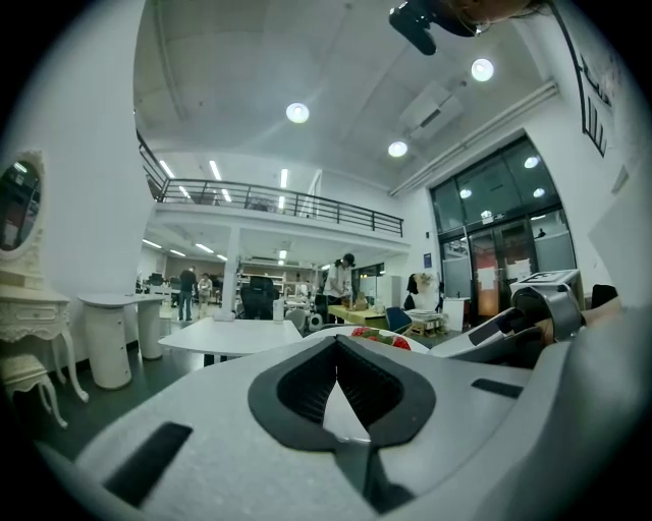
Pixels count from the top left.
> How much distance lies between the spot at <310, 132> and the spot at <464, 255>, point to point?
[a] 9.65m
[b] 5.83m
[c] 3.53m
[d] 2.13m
b
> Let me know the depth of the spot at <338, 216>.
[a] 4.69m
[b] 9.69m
a
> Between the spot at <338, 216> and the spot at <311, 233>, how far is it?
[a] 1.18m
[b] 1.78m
a
